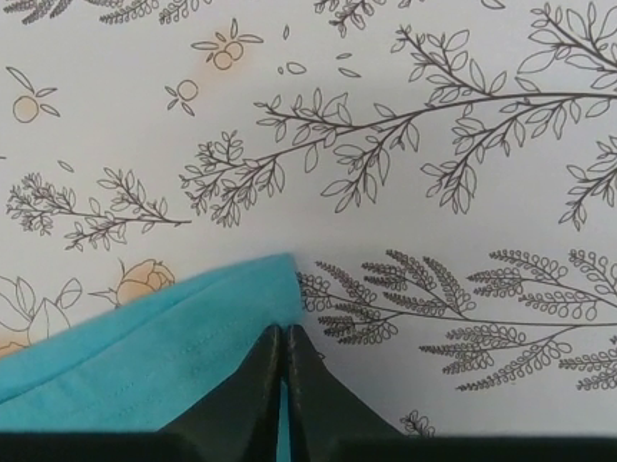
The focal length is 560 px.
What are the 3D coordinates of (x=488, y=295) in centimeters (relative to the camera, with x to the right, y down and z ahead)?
(4.5, 1.6, 14.2)

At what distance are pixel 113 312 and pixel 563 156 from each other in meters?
0.13

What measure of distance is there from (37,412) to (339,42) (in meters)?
0.14

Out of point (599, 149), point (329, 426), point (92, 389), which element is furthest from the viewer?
point (92, 389)

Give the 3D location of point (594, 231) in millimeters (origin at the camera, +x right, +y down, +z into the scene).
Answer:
(68, 0, 137)

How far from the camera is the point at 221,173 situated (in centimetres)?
15.4

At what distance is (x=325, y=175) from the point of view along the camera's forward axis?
0.15 meters

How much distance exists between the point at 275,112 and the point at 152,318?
68mm

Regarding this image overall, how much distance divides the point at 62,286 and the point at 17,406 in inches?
1.65

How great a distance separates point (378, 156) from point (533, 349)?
2.44 inches

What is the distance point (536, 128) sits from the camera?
0.455ft

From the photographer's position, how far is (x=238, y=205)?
6.06 inches

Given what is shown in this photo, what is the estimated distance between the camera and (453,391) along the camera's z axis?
0.14 metres

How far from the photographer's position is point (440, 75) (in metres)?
0.14

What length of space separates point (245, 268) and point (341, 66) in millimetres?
59

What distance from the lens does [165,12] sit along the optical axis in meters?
0.16

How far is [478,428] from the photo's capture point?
0.14 m

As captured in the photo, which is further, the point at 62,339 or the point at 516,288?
the point at 62,339

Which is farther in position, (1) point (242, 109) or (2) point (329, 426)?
(1) point (242, 109)

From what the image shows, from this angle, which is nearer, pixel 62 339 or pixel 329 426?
pixel 329 426

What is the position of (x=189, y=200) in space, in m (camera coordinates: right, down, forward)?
(-0.033, -0.008, 0.157)

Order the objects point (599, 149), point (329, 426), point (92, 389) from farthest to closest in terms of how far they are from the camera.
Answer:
point (92, 389) > point (599, 149) > point (329, 426)

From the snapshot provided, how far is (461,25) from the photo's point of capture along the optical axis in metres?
0.14
